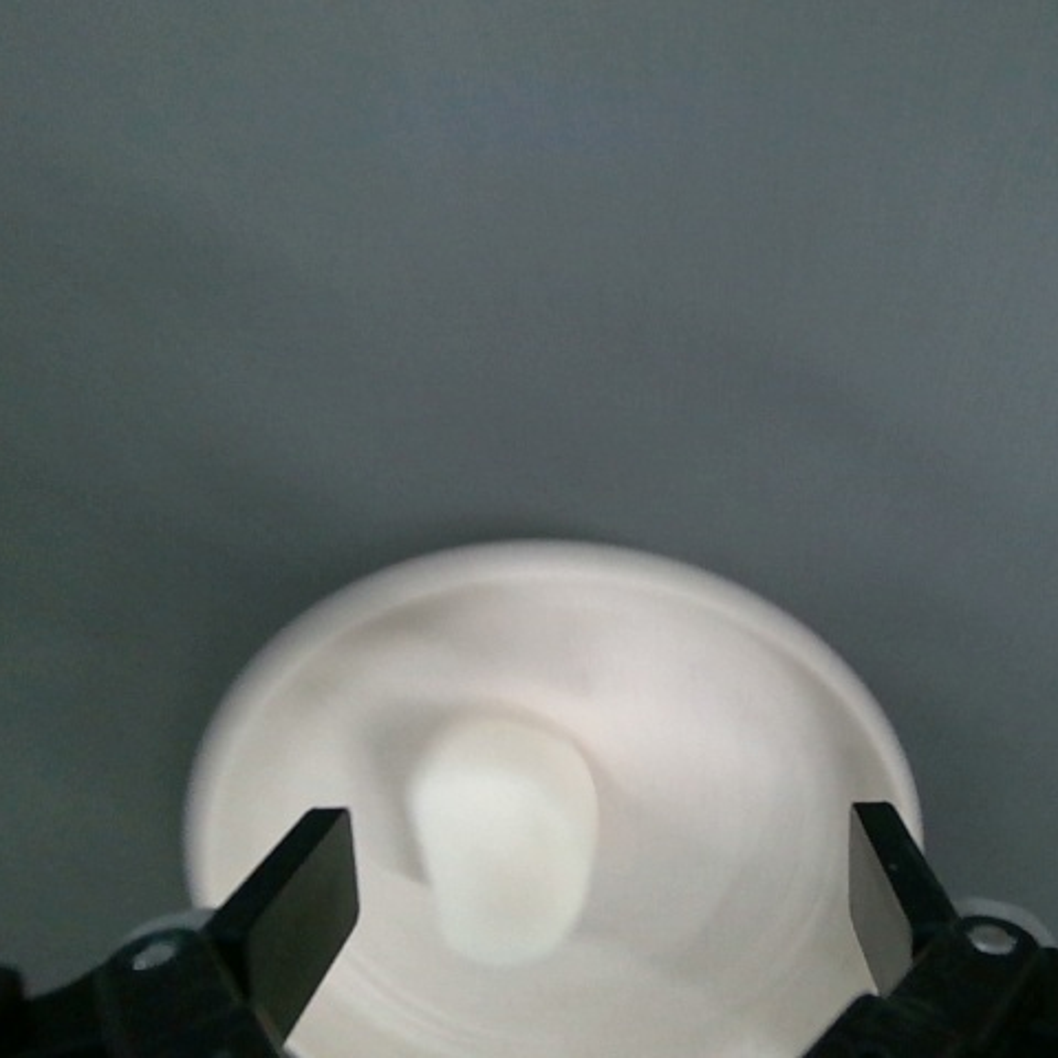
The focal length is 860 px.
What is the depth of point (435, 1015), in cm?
26.4
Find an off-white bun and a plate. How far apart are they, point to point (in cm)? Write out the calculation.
Off-white bun: at (497, 838), depth ≈ 25.0 cm
Plate: at (719, 638), depth ≈ 23.1 cm
Gap across the image ≈ 8.8 cm
Depth gap = 25.0 − 23.1 = 1.9 cm
Distance = √(gap across the image² + depth gap²) = √(8.8² + 1.9²) = 9.0 cm
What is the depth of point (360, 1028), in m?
0.258
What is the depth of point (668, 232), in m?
0.208
